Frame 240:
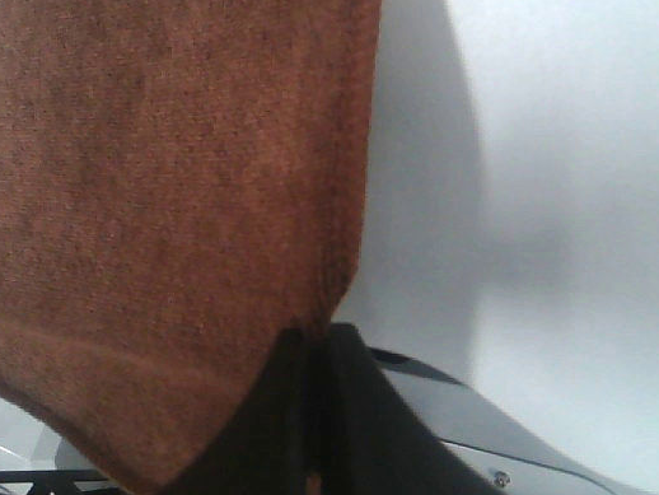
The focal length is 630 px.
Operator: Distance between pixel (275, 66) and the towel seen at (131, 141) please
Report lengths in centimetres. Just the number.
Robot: 5.0
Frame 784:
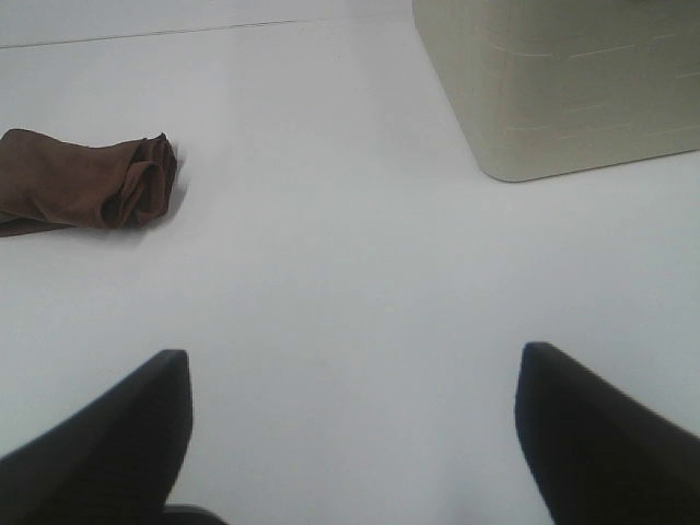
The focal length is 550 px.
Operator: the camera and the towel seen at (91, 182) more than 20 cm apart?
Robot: Yep.
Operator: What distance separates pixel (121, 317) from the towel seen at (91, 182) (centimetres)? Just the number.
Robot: 13.0
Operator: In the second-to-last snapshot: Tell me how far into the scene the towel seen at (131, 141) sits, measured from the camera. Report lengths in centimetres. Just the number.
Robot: 17.2
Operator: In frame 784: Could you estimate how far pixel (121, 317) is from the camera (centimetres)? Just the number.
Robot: 42.9
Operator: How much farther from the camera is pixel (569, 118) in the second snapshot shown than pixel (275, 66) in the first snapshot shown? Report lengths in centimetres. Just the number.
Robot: 28.2
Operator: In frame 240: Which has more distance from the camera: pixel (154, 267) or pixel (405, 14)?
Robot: pixel (154, 267)
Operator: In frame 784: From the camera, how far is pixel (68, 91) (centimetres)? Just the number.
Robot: 63.0
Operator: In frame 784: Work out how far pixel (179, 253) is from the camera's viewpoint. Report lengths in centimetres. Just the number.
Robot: 46.6
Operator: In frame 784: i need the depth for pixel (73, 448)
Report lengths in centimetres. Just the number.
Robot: 7.9
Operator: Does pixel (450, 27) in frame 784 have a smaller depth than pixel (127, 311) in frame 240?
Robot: Nope.
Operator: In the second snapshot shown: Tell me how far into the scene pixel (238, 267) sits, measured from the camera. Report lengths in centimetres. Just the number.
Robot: 45.1
